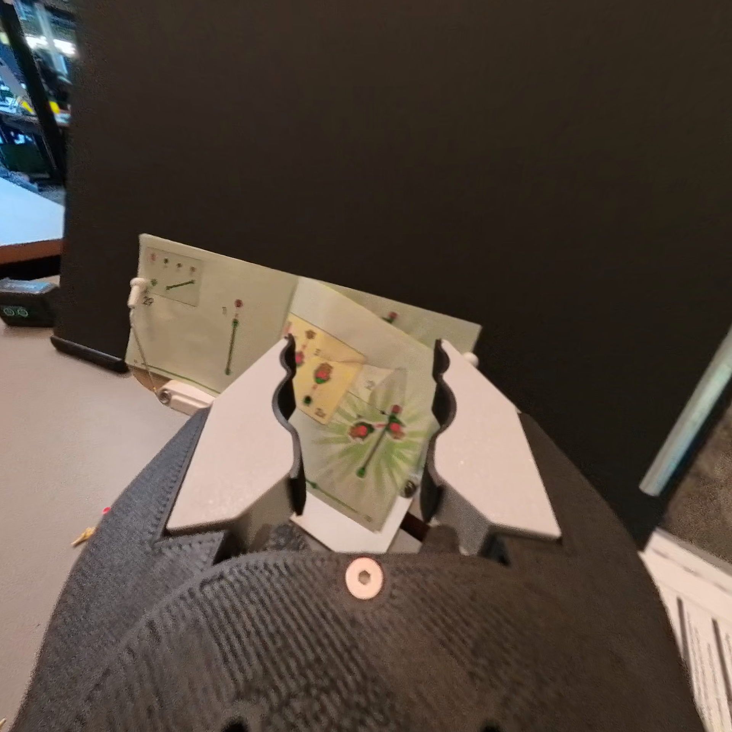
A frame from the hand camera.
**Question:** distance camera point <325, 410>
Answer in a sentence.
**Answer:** The depth is 178 millimetres.

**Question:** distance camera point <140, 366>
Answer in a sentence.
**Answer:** The depth is 248 millimetres.

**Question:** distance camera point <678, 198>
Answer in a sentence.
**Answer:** The depth is 148 millimetres.

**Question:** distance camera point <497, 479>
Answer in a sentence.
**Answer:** The depth is 70 millimetres.

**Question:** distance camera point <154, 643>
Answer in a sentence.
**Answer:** The depth is 43 millimetres.

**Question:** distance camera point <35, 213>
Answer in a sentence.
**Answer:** The depth is 736 millimetres.

